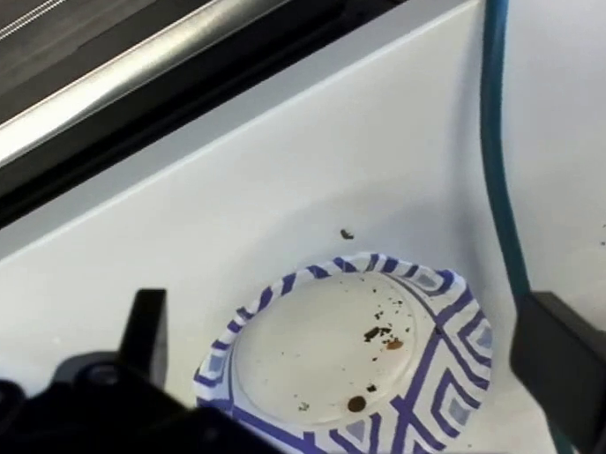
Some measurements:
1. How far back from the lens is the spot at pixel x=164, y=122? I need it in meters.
0.333 m.
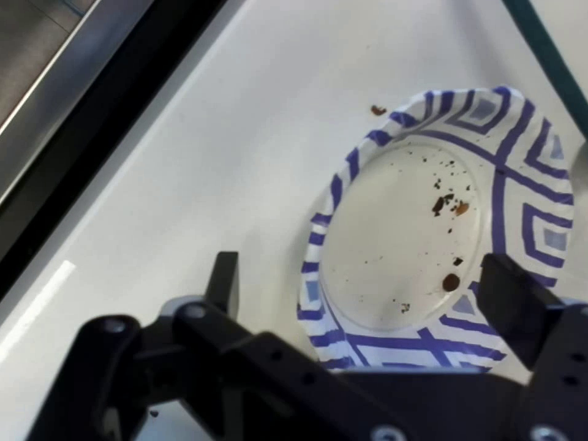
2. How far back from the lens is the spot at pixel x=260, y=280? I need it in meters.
0.207 m.
